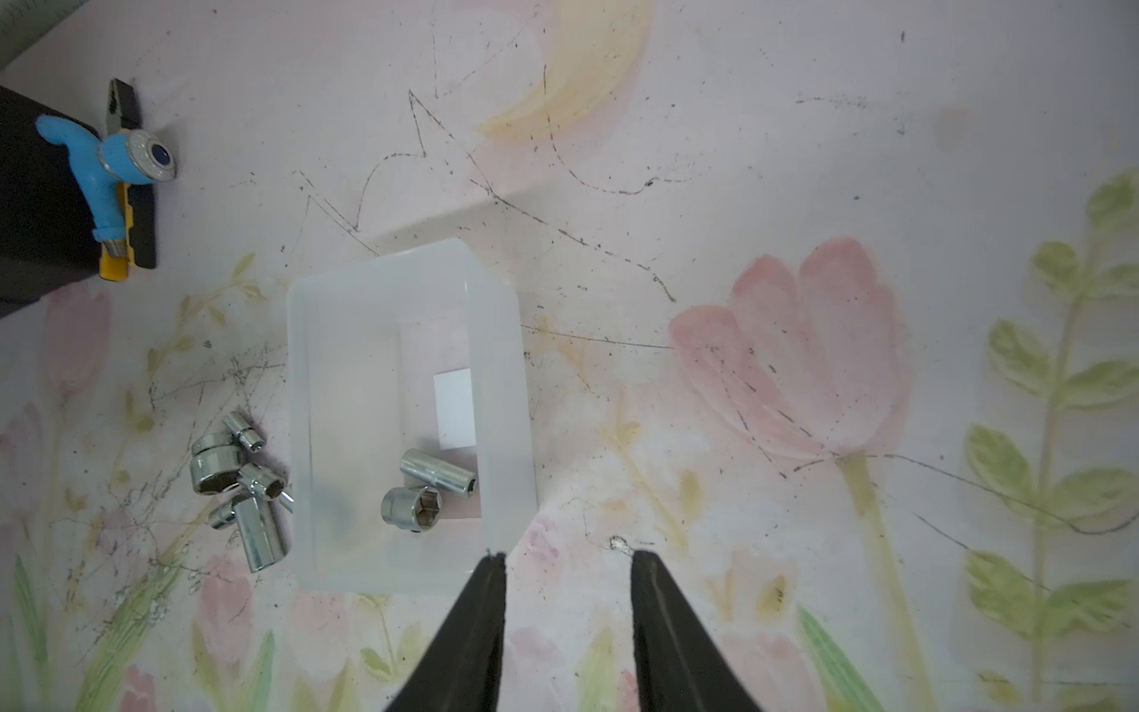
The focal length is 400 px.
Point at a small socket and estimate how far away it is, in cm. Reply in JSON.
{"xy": [409, 508], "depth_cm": 23.2}
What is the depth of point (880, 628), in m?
0.182
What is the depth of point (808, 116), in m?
0.206
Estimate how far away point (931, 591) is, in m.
0.177
